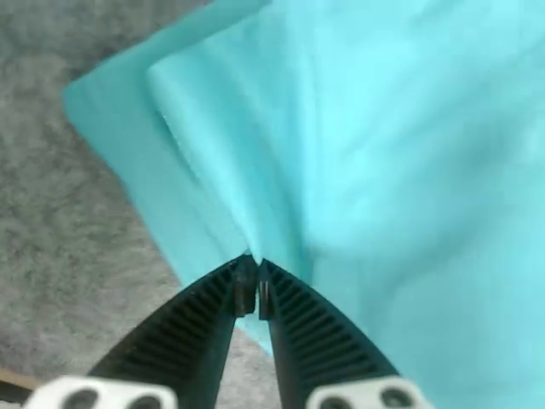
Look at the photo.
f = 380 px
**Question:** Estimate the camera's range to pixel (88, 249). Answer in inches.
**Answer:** 6.6 in.

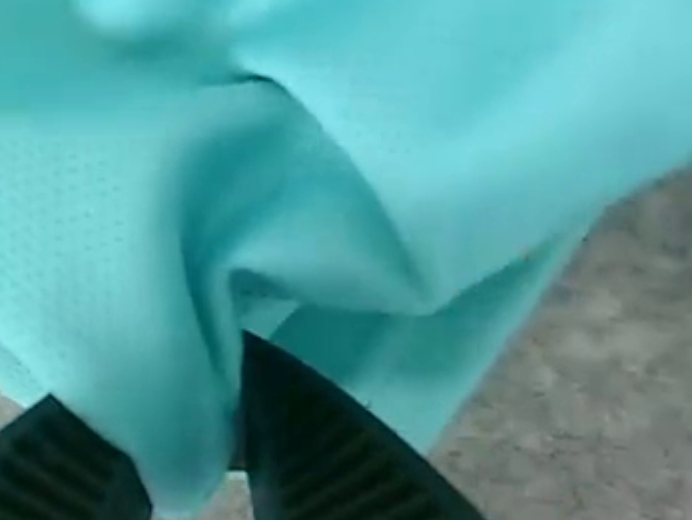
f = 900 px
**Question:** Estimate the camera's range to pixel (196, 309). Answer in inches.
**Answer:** 4.9 in.

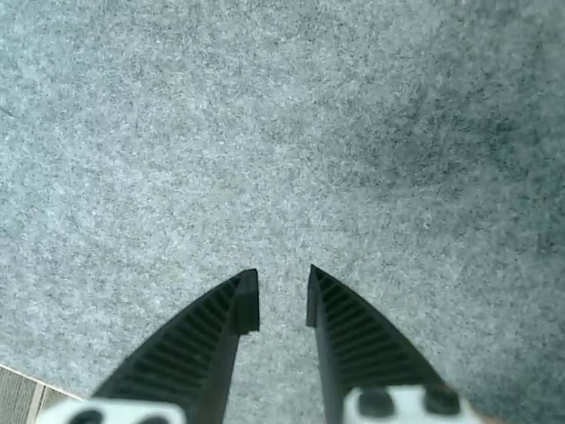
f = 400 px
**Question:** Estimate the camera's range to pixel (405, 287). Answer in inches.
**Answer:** 8.6 in.

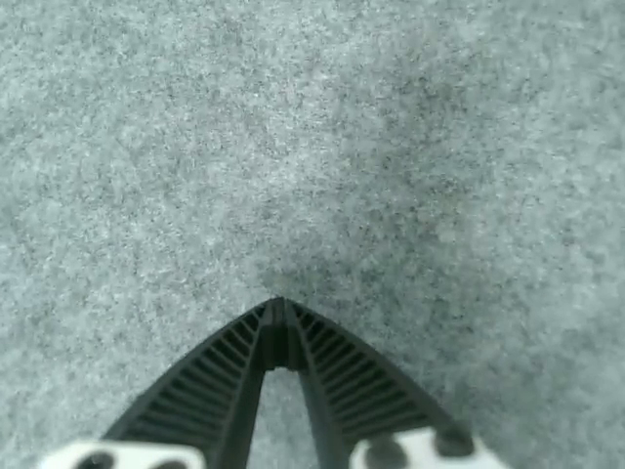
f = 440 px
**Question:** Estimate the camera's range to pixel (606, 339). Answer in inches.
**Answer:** 5.5 in.

